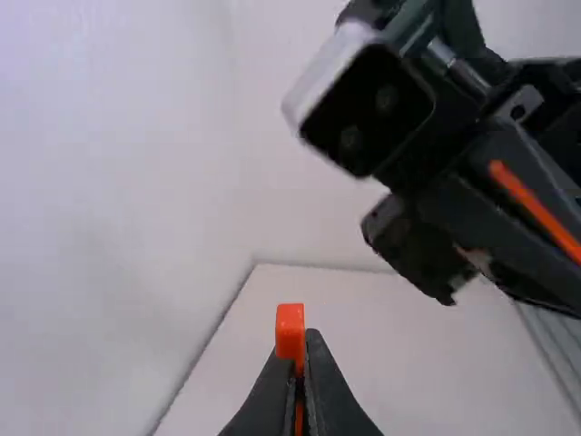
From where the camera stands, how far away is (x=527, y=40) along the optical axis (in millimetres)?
717

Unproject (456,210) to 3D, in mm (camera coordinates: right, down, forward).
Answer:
(57, -4, 126)

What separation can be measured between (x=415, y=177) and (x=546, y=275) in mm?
71

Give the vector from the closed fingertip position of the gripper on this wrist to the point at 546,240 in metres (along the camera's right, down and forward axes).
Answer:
(0.072, -0.029, 0.008)

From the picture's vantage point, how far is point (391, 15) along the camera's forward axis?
119 millimetres

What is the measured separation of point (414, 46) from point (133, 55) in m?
0.51

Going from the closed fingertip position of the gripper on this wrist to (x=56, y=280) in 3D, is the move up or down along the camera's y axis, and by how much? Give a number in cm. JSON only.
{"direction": "down", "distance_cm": 3.3}

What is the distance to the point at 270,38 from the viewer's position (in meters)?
0.81

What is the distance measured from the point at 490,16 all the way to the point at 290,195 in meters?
0.60

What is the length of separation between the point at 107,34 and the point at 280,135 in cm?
49.3

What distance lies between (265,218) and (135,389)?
564 mm

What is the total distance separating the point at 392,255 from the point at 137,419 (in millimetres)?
575

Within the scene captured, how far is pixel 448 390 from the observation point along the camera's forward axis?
62.6cm

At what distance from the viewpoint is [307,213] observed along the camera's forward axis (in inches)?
38.71

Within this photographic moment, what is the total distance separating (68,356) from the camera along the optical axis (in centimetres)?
42.1

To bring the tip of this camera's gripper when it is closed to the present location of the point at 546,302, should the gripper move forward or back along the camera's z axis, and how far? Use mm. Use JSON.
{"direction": "forward", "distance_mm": 24}

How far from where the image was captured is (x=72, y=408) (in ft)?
1.41

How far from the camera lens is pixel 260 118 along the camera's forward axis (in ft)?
2.94

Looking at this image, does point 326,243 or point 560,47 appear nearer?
point 560,47

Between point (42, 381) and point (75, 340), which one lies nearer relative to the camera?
point (42, 381)

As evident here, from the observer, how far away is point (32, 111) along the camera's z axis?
0.36 meters

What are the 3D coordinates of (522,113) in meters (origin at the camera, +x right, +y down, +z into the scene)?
(0.091, -0.044, 0.143)

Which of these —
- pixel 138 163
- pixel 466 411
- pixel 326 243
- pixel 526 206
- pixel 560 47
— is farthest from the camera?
pixel 326 243

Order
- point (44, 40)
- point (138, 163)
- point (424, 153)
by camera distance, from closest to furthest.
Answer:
point (424, 153) → point (44, 40) → point (138, 163)

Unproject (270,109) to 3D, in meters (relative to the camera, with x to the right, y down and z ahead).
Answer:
(-0.068, -0.279, 0.883)

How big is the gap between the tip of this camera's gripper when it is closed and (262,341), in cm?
70.5

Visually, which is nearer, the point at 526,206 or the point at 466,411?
the point at 526,206
